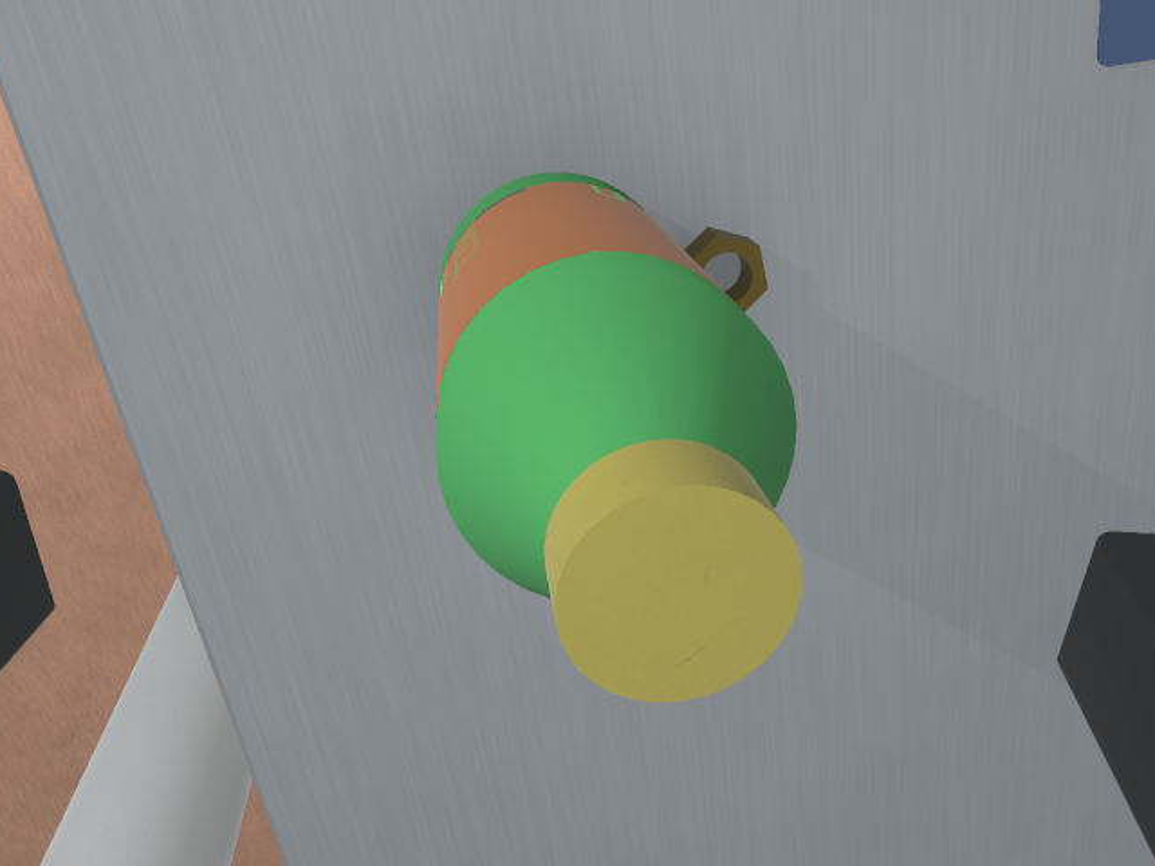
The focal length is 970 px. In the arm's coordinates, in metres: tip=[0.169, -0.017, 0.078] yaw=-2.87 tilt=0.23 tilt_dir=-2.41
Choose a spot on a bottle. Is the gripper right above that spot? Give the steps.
Bottle: pixel (616, 437)
Where the gripper would land: (528, 415)
Offset right in the image ≈ 0.010 m
Offset up in the image ≈ 0.000 m
Image right, in the arm's axes = (cos(yaw), sin(yaw)) = (cos(-2.87), sin(-2.87)) = (-0.963, -0.268)
Image up, in the arm's axes = (-sin(yaw), cos(yaw)) = (0.268, -0.963)
Move = offset right × image right + offset up × image up = 0.010 × (-0.963, -0.268) + 0.000 × (0.268, -0.963) = (-0.010, -0.003) m
Target = tip + move = (0.169, -0.017) + (-0.010, -0.003) = (0.159, -0.020) m
Length of the move = √((-0.010)² + (-0.003)²) = 0.010 m
Lined up (within 0.02 m)? 0.010 < 0.02, so yes
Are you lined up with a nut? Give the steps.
Nut: pixel (748, 255)
Where the gripper would land: (528, 415)
Offset right in the image ≈ 0.061 m
Offset up in the image ≈ -0.001 m
Image right, in the arm's axes = (cos(yaw), sin(yaw)) = (cos(-2.87), sin(-2.87)) = (-0.963, -0.268)
Image up, in the arm's axes = (-sin(yaw), cos(yaw)) = (0.268, -0.963)
Move = offset right × image right + offset up × image up = 0.061 × (-0.963, -0.268) + (-0.001) × (0.268, -0.963) = (-0.059, -0.015) m
Target = tip + move = (0.169, -0.017) + (-0.059, -0.015) = (0.110, -0.032) m
Length of the move = √((-0.059)² + (-0.015)²) = 0.061 m
Lined up (within 0.02 m)? 0.061 ≥ 0.02, so no
